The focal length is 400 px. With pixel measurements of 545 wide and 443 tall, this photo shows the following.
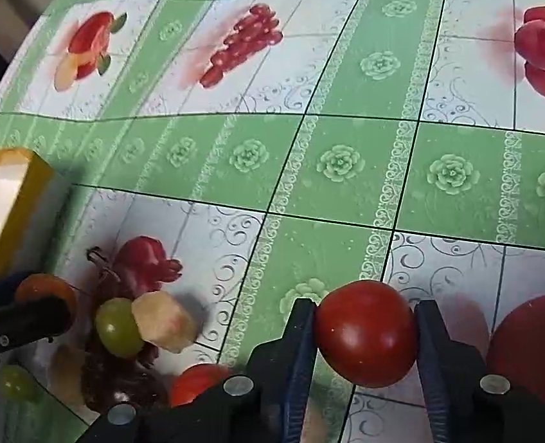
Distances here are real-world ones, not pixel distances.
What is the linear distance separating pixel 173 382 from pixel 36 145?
280 millimetres

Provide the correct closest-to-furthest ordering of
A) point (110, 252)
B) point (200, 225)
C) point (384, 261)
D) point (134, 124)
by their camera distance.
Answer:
1. point (384, 261)
2. point (200, 225)
3. point (110, 252)
4. point (134, 124)

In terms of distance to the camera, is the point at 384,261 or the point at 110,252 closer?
the point at 384,261

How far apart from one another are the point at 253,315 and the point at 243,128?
0.11 meters

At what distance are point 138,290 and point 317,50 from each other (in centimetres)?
17.3

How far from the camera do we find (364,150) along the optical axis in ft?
0.59

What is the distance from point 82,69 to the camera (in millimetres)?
330

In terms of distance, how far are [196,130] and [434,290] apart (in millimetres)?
166

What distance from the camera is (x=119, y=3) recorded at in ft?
1.10

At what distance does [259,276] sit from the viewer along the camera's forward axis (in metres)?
0.17

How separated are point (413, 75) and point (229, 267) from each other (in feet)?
0.45

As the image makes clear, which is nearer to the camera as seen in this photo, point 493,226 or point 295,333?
point 295,333

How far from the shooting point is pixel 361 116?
0.623 ft

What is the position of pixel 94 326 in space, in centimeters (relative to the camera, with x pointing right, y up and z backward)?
(-10.4, -5.8, -20.4)

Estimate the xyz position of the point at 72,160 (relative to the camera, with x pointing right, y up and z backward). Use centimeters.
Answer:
(-16.5, 4.7, -29.2)

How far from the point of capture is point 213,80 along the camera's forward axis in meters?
0.25

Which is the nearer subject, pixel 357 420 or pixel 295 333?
pixel 295 333

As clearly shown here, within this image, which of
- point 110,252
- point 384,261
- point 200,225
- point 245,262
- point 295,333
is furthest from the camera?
point 110,252

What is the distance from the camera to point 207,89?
25.1cm

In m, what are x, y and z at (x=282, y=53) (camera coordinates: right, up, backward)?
(0.003, 0.107, -0.239)

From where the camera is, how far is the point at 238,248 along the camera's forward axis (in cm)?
18.5

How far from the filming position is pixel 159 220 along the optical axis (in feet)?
0.70
